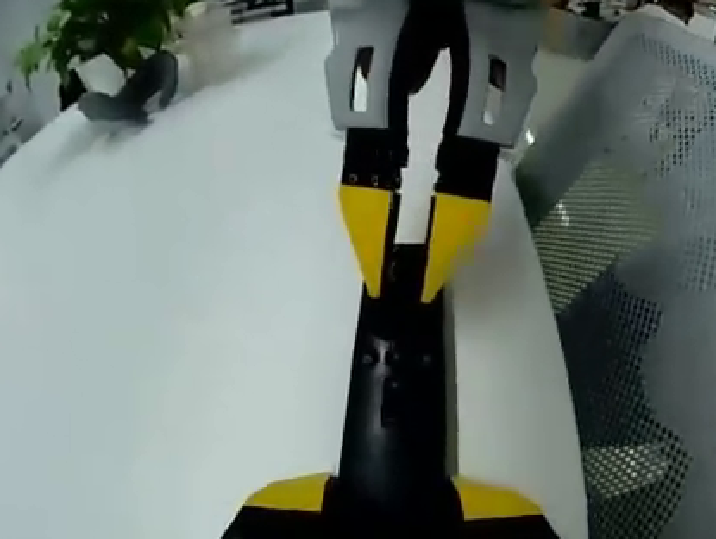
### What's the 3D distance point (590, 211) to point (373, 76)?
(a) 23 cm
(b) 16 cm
b

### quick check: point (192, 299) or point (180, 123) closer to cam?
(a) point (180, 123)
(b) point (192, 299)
b

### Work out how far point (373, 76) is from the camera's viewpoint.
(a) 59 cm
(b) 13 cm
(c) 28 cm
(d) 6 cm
b

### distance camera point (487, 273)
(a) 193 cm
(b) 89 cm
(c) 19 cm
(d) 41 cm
c

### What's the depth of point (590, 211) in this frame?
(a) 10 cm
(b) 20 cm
b

